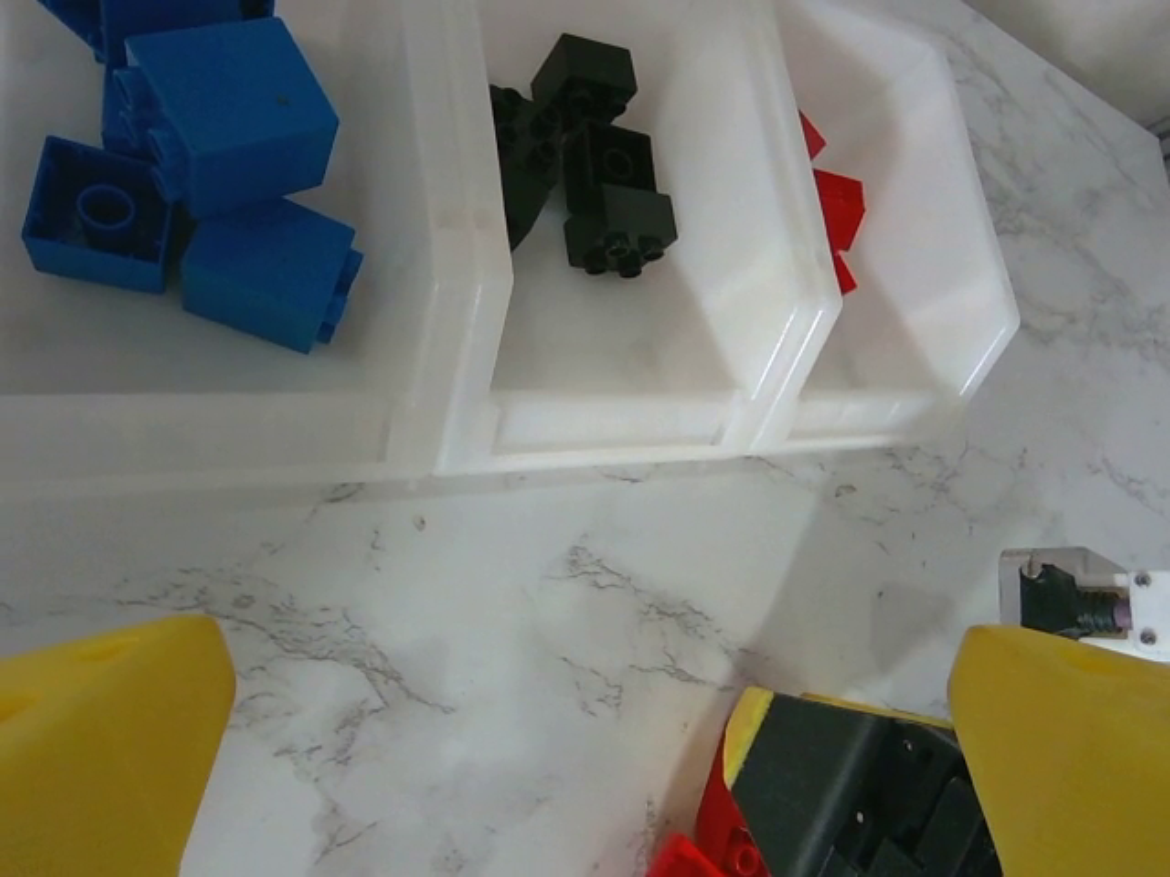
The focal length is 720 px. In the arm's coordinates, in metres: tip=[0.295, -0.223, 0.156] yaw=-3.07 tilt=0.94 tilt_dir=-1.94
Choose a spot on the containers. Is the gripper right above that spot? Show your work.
Containers: pixel (448, 274)
Where the gripper would land: (351, 654)
Offset right in the picture ≈ -0.003 m
Offset up in the picture ≈ 0.089 m
Picture right, in the arm's axes = (cos(yaw), sin(yaw)) = (cos(-3.07), sin(-3.07)) = (-0.997, -0.072)
Picture up, in the arm's axes = (-sin(yaw), cos(yaw)) = (0.072, -0.997)
Move = offset right × picture right + offset up × picture up = -0.003 × (-0.997, -0.072) + 0.089 × (0.072, -0.997) = (0.009, -0.089) m
New position = tip + move = (0.295, -0.223) + (0.009, -0.089) = (0.304, -0.312) m
Length of the move = √(0.009² + (-0.089)²) = 0.089 m
Lined up (within 0.02 m)? 0.089 ≥ 0.02, so no
